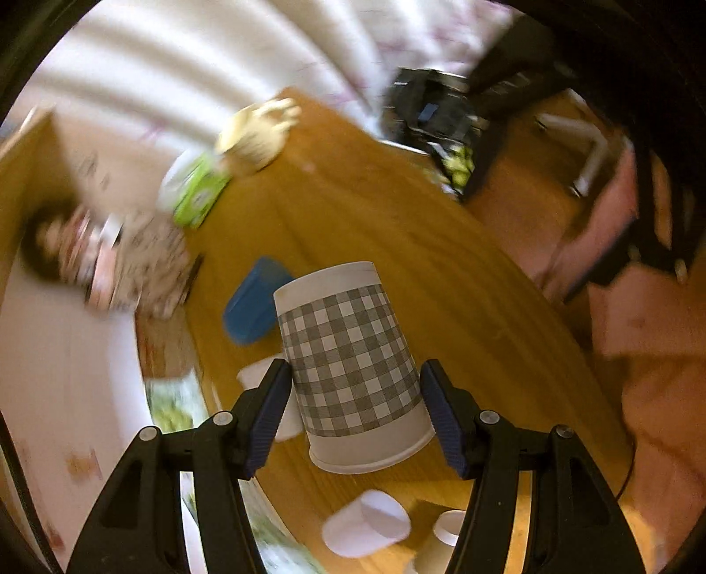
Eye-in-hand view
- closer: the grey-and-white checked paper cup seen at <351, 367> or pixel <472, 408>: pixel <472, 408>
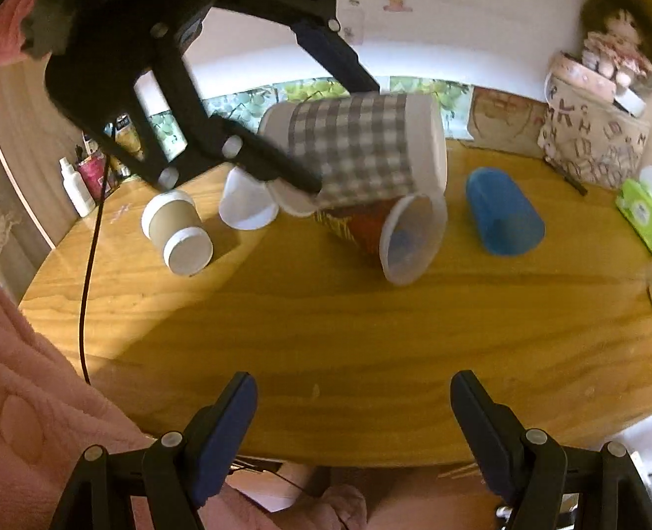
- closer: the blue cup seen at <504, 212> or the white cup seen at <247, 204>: the blue cup
